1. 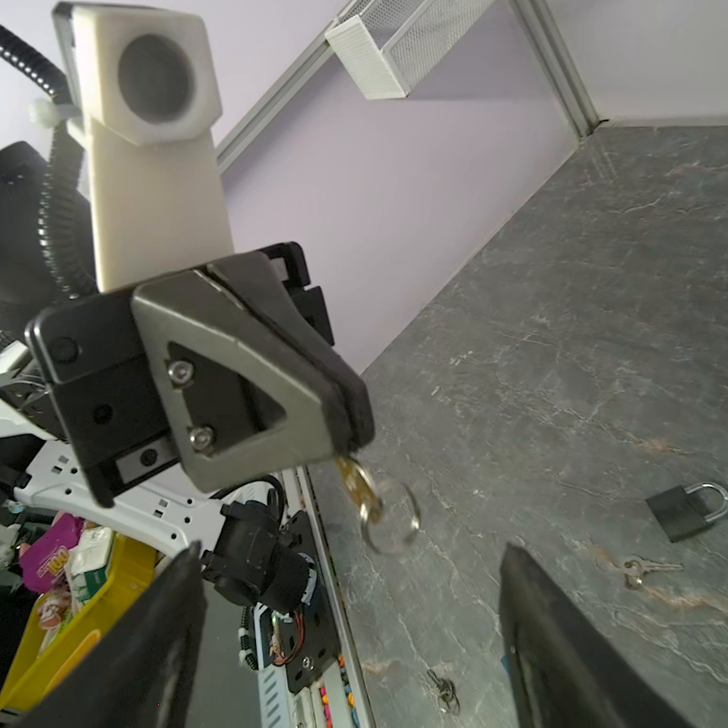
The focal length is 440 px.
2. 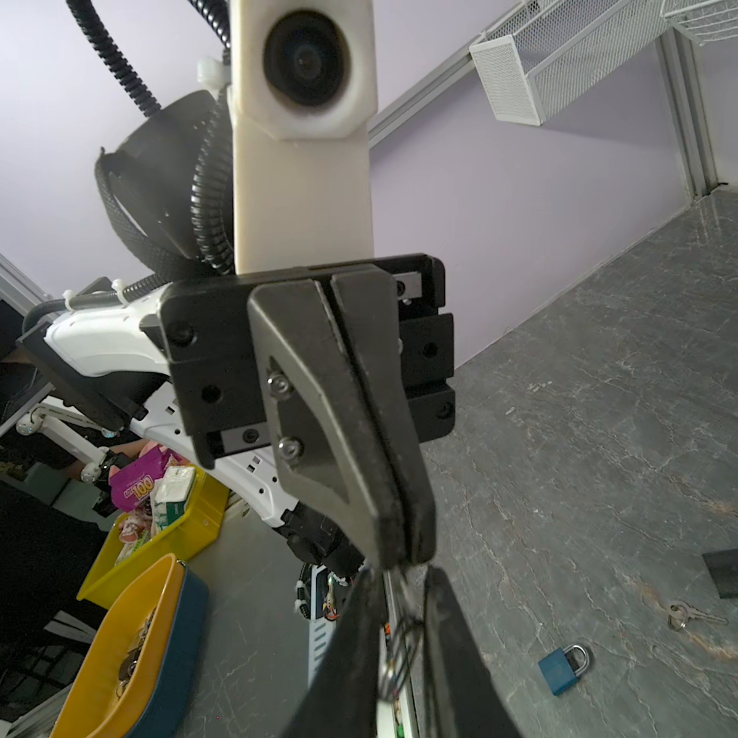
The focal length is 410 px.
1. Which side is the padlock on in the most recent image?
right
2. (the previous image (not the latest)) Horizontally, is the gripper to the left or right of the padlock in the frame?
left
